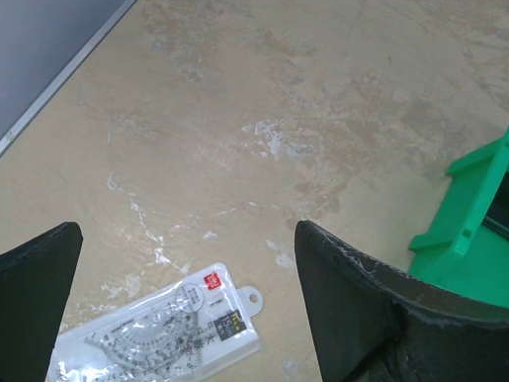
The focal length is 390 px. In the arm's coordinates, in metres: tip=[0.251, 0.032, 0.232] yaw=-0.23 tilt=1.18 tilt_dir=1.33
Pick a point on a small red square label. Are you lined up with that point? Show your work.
Small red square label: pixel (212, 280)
Spot straight below the gripper: (192, 274)
Error right in the picture ≈ 0.019 m
Error up in the picture ≈ -0.006 m
Picture right, in the arm's axes = (cos(yaw), sin(yaw)) = (cos(-0.23), sin(-0.23)) = (0.974, -0.228)
Picture up, in the arm's axes = (-sin(yaw), cos(yaw)) = (0.228, 0.974)
Move = error right × picture right + error up × picture up = 0.019 × (0.974, -0.228) + (-0.006) × (0.228, 0.974) = (0.017, -0.010) m
Target = tip + move = (0.251, 0.032) + (0.017, -0.010) = (0.268, 0.022) m
Distance to move = √(0.017² + (-0.010)²) = 0.01972 m
Lined up (within 0.02 m)? 0.01972 < 0.02, so yes
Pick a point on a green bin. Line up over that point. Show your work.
Green bin: pixel (458, 256)
Spot straight below the gripper: (192, 274)
Error right in the picture ≈ 0.200 m
Error up in the picture ≈ 0.006 m
Picture right, in the arm's axes = (cos(yaw), sin(yaw)) = (cos(-0.23), sin(-0.23)) = (0.974, -0.228)
Picture up, in the arm's axes = (-sin(yaw), cos(yaw)) = (0.228, 0.974)
Move = error right × picture right + error up × picture up = 0.200 × (0.974, -0.228) + 0.006 × (0.228, 0.974) = (0.196, -0.040) m
Target = tip + move = (0.251, 0.032) + (0.196, -0.040) = (0.447, -0.008) m
Distance to move = √(0.196² + (-0.040)²) = 0.200 m
Lined up already (within 0.02 m)? 0.200 ≥ 0.02, so no
